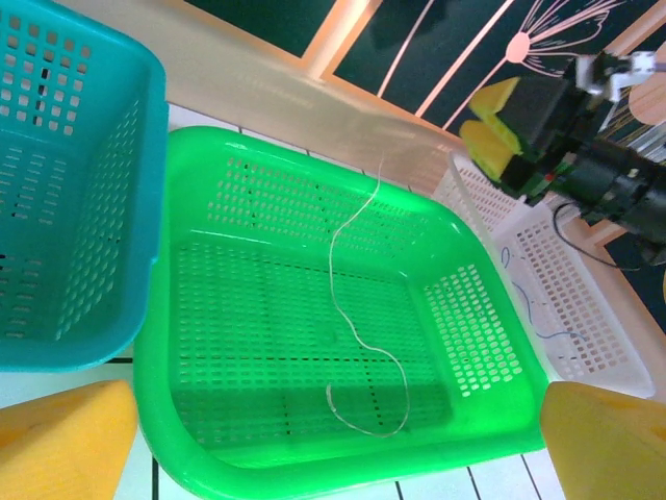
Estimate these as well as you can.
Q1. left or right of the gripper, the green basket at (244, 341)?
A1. left

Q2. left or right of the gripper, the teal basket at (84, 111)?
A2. left

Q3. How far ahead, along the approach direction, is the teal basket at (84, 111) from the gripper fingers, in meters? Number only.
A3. 0.276

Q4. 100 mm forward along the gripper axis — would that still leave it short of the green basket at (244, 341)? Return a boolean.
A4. true

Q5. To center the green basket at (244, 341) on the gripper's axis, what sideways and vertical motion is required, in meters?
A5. 0.075 to the left / 0.146 down

